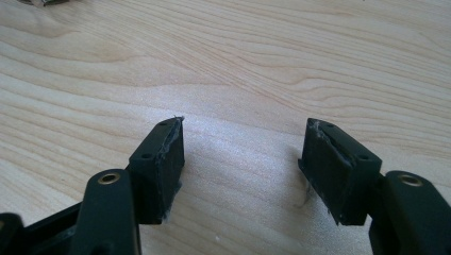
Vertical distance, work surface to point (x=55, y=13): 0.0 centimeters
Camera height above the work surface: 10.3 centimeters
